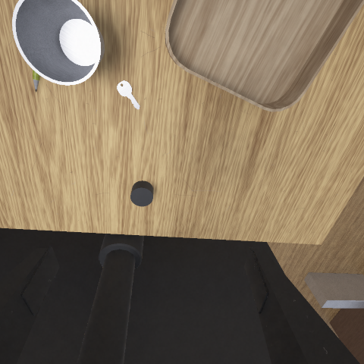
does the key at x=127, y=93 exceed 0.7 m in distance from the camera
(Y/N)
N
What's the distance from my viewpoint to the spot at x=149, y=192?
0.389 m
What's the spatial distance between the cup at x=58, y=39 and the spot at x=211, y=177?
0.302 m
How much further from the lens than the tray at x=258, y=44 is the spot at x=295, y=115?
0.058 m
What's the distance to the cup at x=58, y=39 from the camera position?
0.284 m
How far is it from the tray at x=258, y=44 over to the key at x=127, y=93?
0.195 m
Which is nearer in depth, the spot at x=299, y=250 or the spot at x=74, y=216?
The spot at x=74, y=216
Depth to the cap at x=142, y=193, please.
0.389 m
